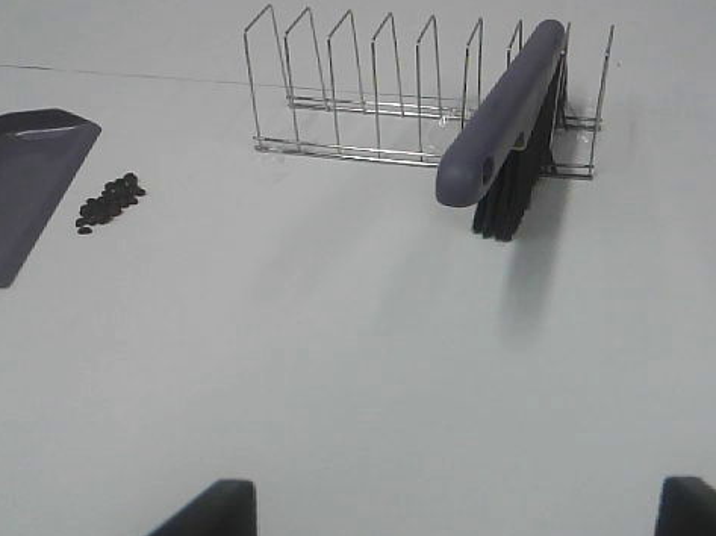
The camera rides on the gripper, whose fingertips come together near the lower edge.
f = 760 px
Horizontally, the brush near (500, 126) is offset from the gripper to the right.
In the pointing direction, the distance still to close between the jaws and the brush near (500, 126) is 37.0 centimetres.
